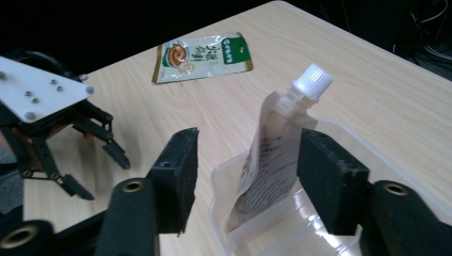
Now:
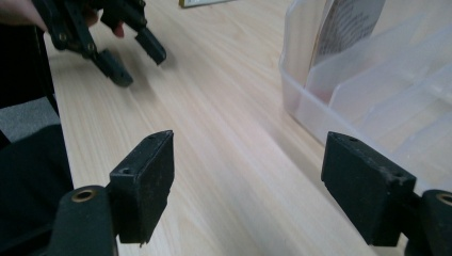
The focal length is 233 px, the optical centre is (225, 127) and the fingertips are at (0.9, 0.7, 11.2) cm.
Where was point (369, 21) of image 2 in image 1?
[287, 183]
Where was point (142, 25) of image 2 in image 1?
[108, 138]
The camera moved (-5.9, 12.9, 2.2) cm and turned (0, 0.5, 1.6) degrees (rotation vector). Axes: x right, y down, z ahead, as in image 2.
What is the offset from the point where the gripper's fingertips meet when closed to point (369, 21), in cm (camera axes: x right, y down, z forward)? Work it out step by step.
Same point in image 1: (287, 183)
Lens distortion: small
With the camera's turn undone = (287, 183) rotated by (0, -0.5, -1.6) degrees = (286, 181)
Shift in y = 181 - 21 = 160 px
Pixels from centre = 181 - 127 = 54 px
Depth = (focal length * move down - pixels from centre * move ahead) / shift = (233 * 12.9 - 54 * 2.2) / 160 = (3005.7 - 118.8) / 160 = 2886.9 / 160 = 18.0 cm
Right of the camera: about 11.2 cm
Down from the camera: about -8.4 cm
From the fingertips = (right, down, depth) - fingertips = (11.2, -8.4, 18.0) - (0.9, 0.7, 11.2) = (10.3, -9.1, 6.8) cm
Is that point where the fingertips would close? no
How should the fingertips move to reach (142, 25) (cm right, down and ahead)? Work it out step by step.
Same point in image 1: (108, 138)
Lens distortion: small
With the camera's turn undone = (108, 138) rotated by (0, -0.5, -1.6) degrees = (106, 141)
Shift in y = 141 - 25 = 116 px
Pixels from centre = 141 - 127 = 14 px
Depth = (focal length * move down - pixels from centre * move ahead) / shift = (233 * 12.9 - 14 * 2.2) / 116 = (3005.7 - 30.8) / 116 = 2974.9 / 116 = 25.6 cm
Right of the camera: about -9.3 cm
Down from the camera: about -11.5 cm
From the fingertips = (right, down, depth) - fingertips = (-9.3, -11.5, 25.6) - (0.9, 0.7, 11.2) = (-10.2, -12.2, 14.4) cm
Is that point where the fingertips would close? no
